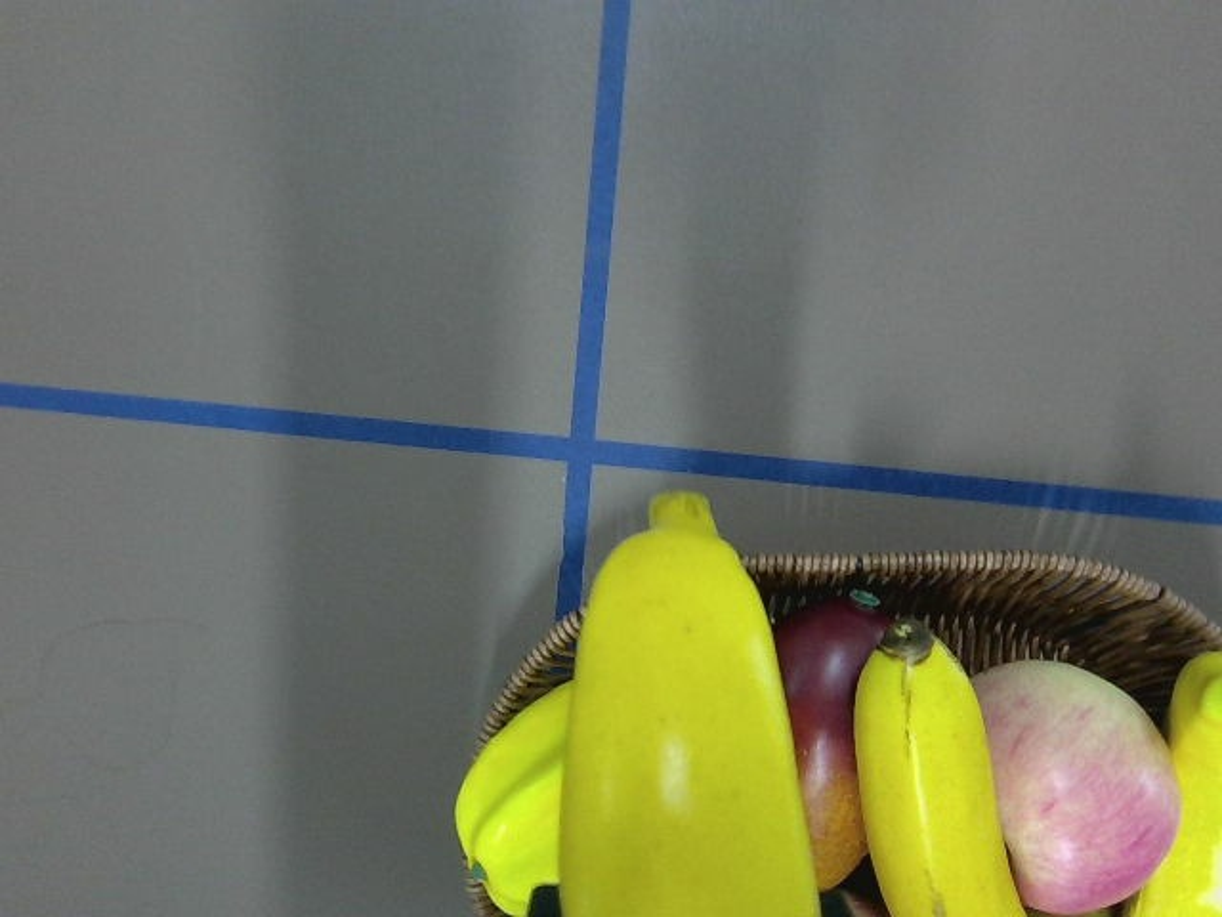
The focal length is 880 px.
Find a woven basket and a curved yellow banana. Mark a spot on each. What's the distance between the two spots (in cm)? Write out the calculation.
Woven basket: pixel (1003, 606), depth: about 33.8 cm
Curved yellow banana: pixel (940, 860), depth: about 25.9 cm
Difference across the image: about 8.1 cm
Depth difference = 33.8 - 25.9 = 7.9 cm
Straight-line distance = sqrt(difference across the image^2 + depth difference^2) = sqrt(8.1^2 + 7.9^2) = 11.3 cm
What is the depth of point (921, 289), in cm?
33.6
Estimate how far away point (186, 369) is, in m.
0.36
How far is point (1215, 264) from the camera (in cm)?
32.7
